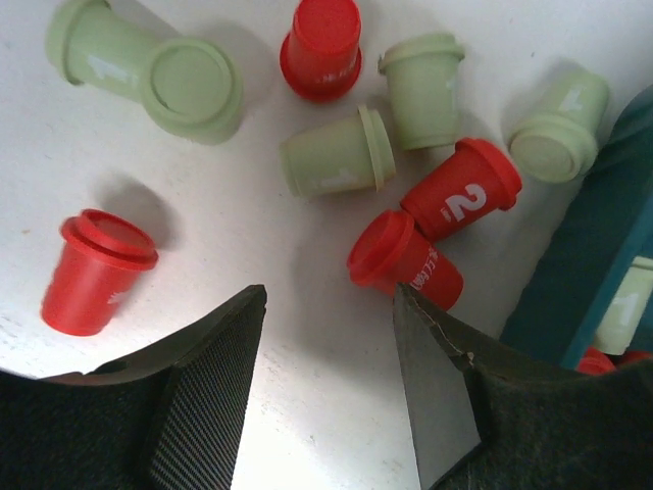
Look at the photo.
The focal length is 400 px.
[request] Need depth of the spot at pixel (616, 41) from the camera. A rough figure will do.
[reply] I'd say 20 centimetres.
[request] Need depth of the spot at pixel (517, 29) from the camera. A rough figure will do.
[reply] I'd say 19 centimetres.
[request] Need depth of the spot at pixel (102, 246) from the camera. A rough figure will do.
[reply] I'd say 14 centimetres.
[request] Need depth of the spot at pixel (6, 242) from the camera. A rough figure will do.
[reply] I'd say 17 centimetres.
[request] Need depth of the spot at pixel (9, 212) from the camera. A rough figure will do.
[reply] I'd say 17 centimetres.
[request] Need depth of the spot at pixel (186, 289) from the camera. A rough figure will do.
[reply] I'd say 18 centimetres.
